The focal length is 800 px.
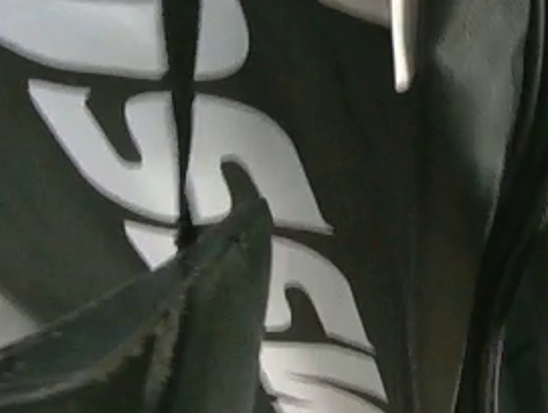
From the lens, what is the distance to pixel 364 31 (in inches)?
4.42

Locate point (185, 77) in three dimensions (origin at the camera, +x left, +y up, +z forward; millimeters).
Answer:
(16, 24, 148)

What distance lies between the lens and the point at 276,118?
14.2 cm

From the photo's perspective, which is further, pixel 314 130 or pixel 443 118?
pixel 314 130

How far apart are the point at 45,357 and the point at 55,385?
12 millimetres

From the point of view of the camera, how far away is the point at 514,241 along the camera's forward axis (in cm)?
11.8

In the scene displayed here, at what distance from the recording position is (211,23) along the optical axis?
135 millimetres

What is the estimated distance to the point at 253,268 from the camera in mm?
136

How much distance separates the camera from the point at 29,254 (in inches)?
8.34

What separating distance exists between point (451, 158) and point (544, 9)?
0.024 meters

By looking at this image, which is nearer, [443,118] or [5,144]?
[443,118]

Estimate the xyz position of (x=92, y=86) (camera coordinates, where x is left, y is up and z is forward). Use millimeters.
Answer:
(34, 23, 158)

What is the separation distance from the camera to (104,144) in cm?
16.9

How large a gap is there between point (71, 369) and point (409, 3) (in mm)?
57

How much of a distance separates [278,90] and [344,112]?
0.015 meters

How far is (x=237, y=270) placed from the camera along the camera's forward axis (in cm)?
12.6

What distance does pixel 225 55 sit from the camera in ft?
0.455

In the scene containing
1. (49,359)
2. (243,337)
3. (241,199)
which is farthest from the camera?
(241,199)

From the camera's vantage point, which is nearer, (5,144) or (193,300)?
(193,300)

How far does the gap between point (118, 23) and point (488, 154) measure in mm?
72

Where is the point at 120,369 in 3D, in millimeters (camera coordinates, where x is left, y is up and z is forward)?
(14, -15, 81)

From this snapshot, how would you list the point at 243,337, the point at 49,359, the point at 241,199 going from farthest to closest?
1. the point at 241,199
2. the point at 243,337
3. the point at 49,359

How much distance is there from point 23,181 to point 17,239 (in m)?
0.026
